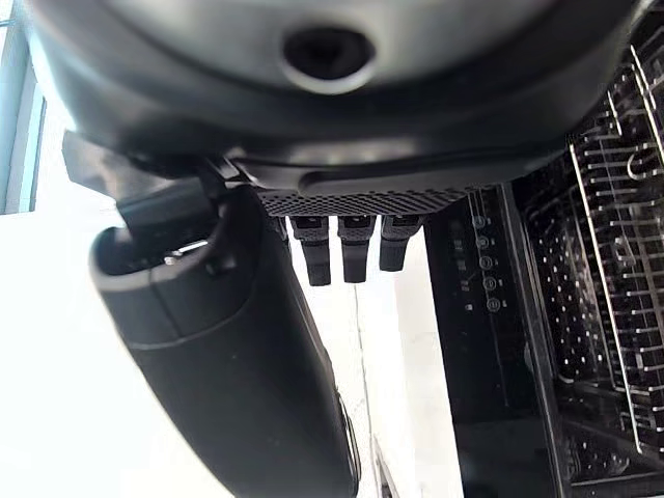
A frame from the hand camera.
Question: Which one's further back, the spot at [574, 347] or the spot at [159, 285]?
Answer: The spot at [574, 347]

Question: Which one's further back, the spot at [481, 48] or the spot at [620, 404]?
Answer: The spot at [620, 404]

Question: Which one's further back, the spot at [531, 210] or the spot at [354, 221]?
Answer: The spot at [531, 210]

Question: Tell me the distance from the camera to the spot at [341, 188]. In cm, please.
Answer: About 6.4 centimetres

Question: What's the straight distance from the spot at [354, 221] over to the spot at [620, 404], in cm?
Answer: About 41.7 centimetres

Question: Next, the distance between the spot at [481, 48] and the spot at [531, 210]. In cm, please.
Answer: About 42.0 centimetres

